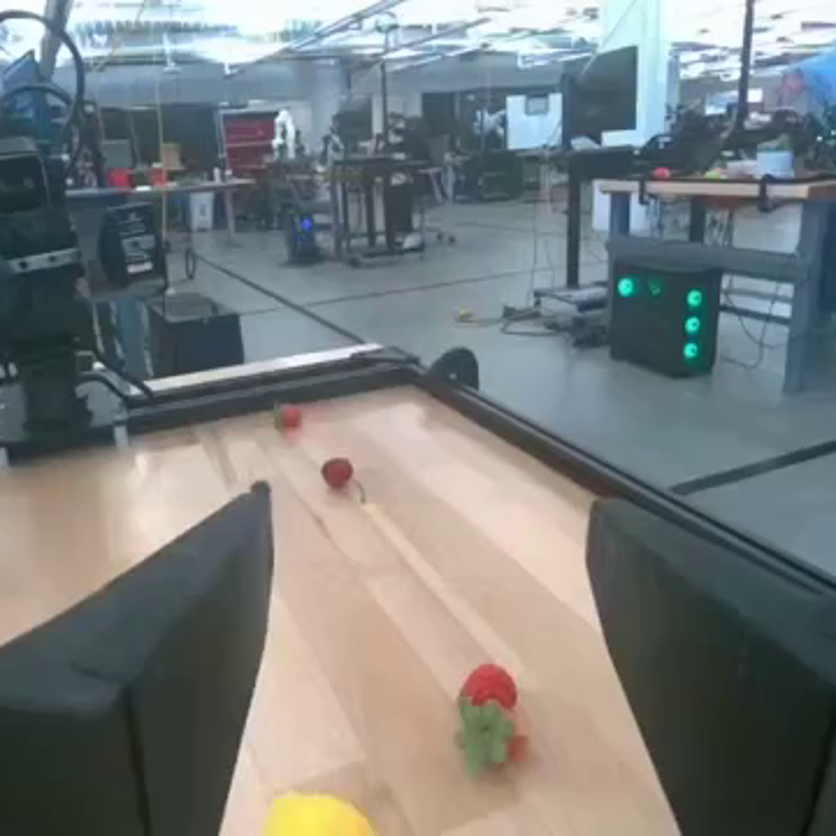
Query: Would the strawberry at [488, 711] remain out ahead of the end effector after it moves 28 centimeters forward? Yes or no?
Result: no
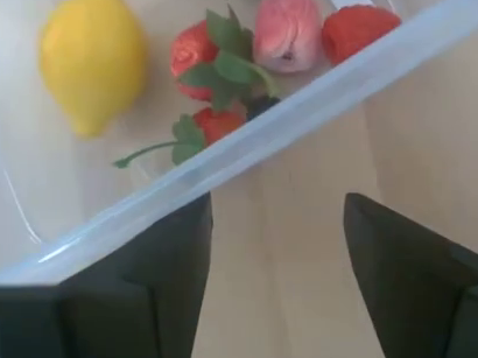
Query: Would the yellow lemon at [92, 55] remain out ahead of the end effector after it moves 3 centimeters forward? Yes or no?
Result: yes
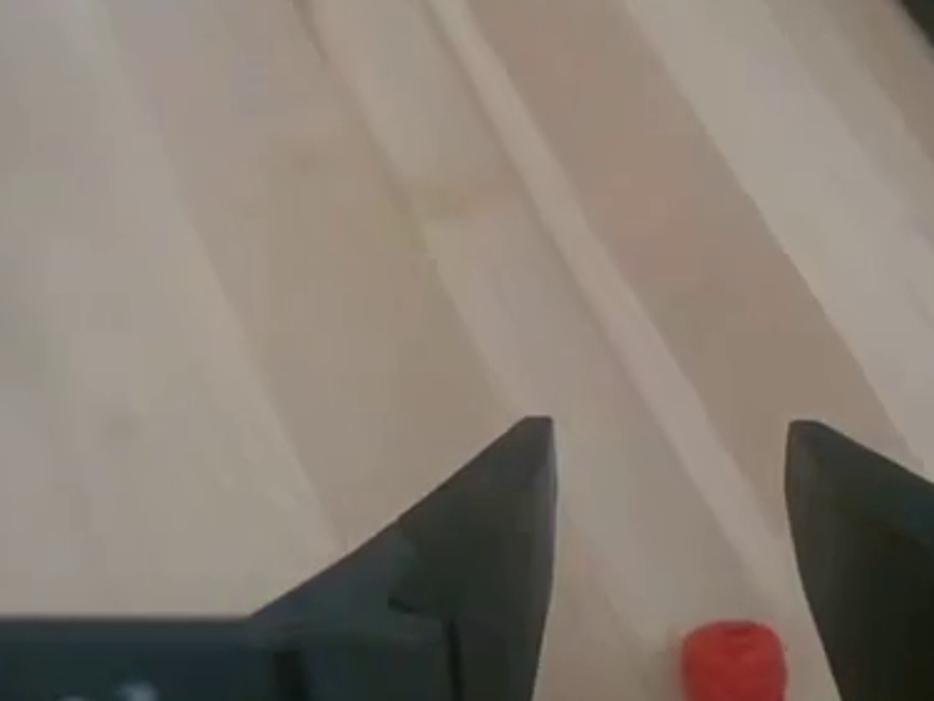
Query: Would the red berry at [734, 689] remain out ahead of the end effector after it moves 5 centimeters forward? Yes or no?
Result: no
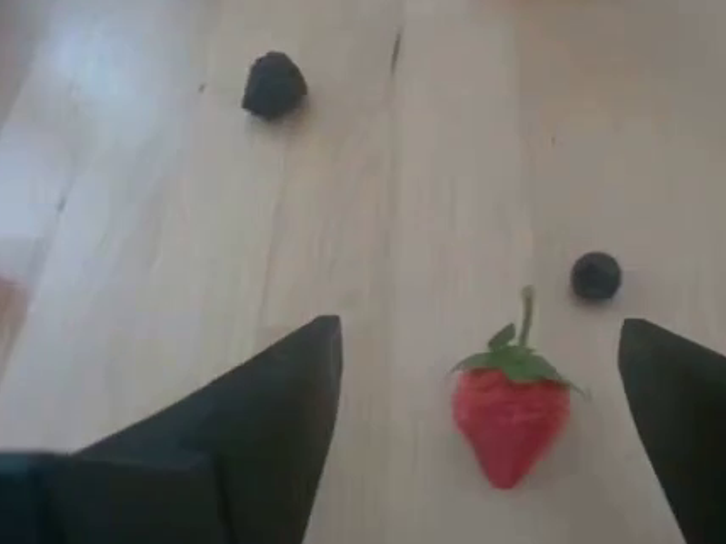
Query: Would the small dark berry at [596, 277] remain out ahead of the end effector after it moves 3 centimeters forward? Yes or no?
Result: yes
